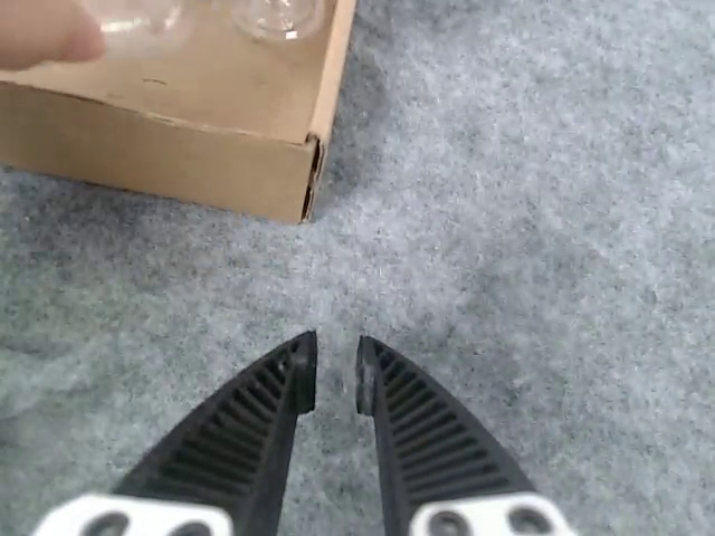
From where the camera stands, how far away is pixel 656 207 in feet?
0.652

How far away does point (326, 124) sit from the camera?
135mm

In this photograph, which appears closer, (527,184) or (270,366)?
(270,366)

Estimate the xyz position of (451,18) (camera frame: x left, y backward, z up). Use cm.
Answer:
(-3.6, -21.2, 10.5)

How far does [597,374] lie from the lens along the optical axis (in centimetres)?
17.4

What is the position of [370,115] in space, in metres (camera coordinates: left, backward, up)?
(-0.001, -0.191, 0.058)

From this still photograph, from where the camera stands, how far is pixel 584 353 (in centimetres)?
17.5

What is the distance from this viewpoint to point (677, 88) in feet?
0.725

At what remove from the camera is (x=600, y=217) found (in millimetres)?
193

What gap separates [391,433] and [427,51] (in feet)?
0.529

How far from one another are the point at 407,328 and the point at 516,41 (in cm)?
13.5

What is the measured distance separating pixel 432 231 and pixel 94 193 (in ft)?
0.374

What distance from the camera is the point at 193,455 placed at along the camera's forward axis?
0.089 metres

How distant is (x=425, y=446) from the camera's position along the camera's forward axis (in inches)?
3.74

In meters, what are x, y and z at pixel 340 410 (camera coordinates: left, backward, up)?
(0.008, -0.156, -0.044)

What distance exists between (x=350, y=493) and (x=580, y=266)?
0.370ft

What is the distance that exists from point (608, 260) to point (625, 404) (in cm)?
5.2

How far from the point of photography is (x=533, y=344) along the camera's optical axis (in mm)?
173

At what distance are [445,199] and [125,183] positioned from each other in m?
0.108
